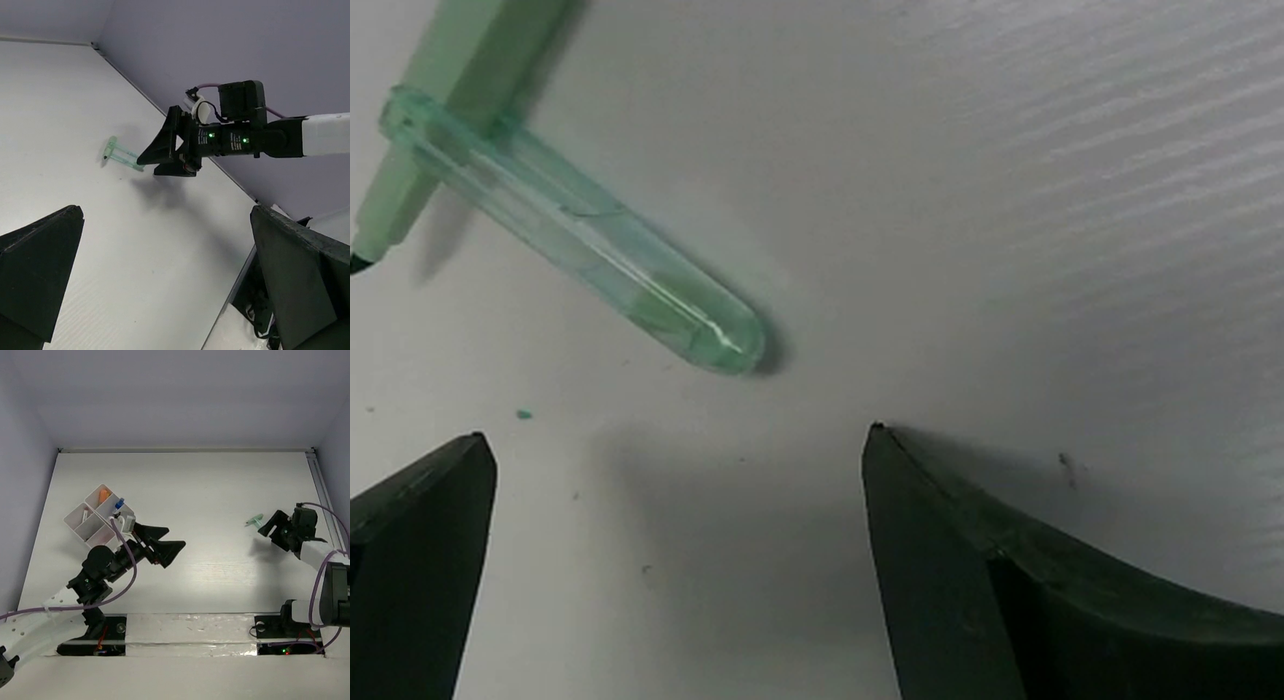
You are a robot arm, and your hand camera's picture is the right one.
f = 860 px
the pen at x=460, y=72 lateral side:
Left.
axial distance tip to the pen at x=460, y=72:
0.06 metres.
